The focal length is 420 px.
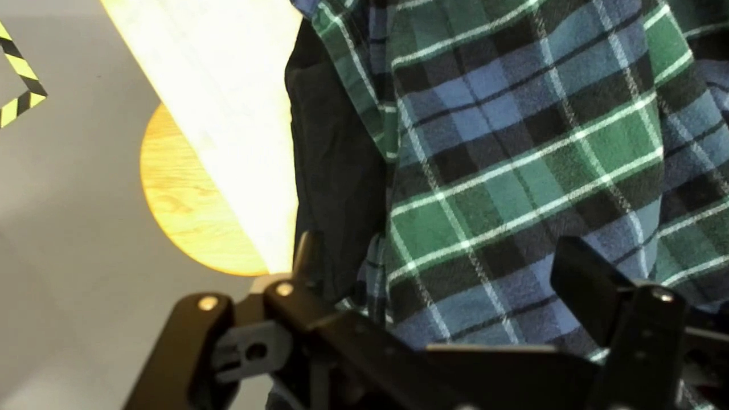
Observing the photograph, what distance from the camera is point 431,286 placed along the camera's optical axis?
0.681 feet

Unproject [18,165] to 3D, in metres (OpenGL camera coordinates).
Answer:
(-1.235, 0.139, -1.489)

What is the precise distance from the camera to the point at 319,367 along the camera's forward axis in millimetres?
95

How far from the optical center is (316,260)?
13.3 centimetres

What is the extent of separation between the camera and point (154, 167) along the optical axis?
64.9 cm

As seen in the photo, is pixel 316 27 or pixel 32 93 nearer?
pixel 316 27

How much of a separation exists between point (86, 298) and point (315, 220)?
1683 mm

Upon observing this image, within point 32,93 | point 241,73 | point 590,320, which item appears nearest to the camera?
point 590,320

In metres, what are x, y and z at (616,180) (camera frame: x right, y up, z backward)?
(0.128, 0.012, -0.214)

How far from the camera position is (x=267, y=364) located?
0.115 m

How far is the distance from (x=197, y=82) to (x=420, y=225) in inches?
8.31

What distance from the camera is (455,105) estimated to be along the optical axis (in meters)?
0.220

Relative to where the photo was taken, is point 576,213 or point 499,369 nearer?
point 499,369

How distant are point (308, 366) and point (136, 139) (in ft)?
5.024

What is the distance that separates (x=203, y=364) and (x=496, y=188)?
16.6 centimetres

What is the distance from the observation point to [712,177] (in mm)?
243

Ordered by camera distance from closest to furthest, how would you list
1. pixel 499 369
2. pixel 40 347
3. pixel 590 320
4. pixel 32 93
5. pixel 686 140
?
pixel 499 369 → pixel 590 320 → pixel 686 140 → pixel 32 93 → pixel 40 347

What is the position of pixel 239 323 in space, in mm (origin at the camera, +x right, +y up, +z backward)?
(-33, -31, -108)

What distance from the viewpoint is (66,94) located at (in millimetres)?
1398

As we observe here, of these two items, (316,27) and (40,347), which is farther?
(40,347)

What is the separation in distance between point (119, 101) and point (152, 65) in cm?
126.8

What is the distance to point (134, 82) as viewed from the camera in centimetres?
135.2

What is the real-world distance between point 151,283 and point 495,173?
5.298 feet
